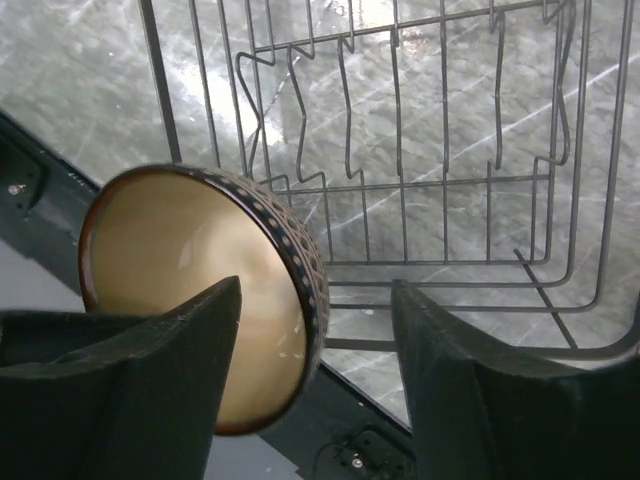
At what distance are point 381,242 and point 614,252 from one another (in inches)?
6.89

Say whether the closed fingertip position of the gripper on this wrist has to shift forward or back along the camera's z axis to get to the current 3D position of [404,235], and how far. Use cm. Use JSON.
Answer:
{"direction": "forward", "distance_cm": 17.8}

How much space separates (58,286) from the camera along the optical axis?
437 millimetres

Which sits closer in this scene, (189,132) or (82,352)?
(82,352)

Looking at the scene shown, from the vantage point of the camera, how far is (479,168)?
299 millimetres

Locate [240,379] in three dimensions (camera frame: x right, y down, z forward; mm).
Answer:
(-39, 64, 177)

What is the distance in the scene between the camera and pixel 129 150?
1.217 feet

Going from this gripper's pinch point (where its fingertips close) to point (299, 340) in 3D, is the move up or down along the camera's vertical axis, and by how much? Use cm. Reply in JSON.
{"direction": "down", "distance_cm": 2.5}

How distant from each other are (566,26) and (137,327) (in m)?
0.313

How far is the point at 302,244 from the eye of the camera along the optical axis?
0.140 m

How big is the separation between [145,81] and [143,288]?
0.812 ft

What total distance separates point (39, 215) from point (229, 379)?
36.4 centimetres

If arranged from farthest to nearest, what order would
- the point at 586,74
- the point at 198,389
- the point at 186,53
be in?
the point at 186,53
the point at 586,74
the point at 198,389

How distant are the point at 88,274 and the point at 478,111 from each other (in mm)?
269

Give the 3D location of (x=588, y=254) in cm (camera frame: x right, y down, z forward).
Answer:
(19.9, 1.3, 29.7)

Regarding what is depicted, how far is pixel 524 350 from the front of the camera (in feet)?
1.078

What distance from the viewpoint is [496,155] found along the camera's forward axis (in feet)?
0.965

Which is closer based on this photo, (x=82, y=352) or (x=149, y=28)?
(x=82, y=352)

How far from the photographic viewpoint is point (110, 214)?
0.518 feet

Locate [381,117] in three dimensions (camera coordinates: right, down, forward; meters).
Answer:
(0.042, -0.094, 0.307)

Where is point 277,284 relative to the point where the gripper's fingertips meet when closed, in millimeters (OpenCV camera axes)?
(-19, 4, 40)

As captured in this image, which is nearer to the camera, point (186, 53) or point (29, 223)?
point (186, 53)

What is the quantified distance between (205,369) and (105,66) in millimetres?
358

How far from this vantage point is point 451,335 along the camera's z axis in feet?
0.289

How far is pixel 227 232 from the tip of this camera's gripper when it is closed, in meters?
0.060

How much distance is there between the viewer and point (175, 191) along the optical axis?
0.155m

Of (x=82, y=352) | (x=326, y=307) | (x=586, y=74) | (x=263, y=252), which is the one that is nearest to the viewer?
(x=82, y=352)
